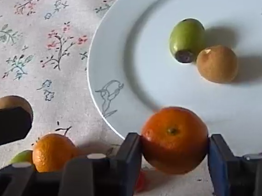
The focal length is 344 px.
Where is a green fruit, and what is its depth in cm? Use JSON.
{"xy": [187, 37], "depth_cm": 25.5}
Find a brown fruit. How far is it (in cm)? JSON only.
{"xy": [217, 63], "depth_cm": 23.5}
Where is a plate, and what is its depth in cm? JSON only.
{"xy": [131, 111], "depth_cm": 24.6}
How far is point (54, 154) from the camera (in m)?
0.220
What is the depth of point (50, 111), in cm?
27.8
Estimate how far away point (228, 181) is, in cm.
9.6
